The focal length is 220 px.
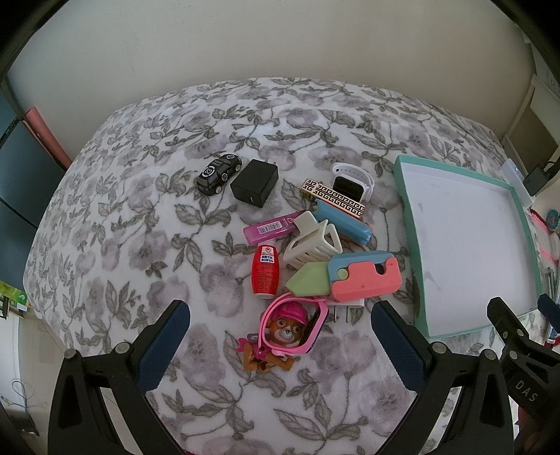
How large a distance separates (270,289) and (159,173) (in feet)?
0.882

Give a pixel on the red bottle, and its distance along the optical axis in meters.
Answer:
[265, 271], 0.209 meters

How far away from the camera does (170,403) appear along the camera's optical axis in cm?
16.9

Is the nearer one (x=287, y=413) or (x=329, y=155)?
(x=287, y=413)

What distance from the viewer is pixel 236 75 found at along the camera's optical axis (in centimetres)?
44.5

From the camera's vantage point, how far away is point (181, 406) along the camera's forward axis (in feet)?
0.548

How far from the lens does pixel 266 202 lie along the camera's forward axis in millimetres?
264

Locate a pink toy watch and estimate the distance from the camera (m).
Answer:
(308, 321), 0.177 m

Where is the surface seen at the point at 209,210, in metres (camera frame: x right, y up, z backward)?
(-0.091, 0.039, -0.268)

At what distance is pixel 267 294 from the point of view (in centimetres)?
20.0

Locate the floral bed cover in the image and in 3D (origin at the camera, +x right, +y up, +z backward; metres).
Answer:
(140, 245), at (-0.194, -0.006, -0.258)

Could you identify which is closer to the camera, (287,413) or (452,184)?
(287,413)

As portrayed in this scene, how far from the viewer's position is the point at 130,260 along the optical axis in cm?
24.9

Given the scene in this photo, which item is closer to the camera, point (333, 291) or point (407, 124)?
point (333, 291)

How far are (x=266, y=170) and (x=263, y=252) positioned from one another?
10.4 cm

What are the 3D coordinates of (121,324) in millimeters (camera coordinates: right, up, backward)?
(-208, -112, -212)

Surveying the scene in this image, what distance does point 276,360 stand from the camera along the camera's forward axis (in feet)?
0.546

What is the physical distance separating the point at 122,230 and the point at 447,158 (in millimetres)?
561

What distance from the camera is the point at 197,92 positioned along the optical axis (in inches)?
17.13

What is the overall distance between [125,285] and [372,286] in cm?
29.8
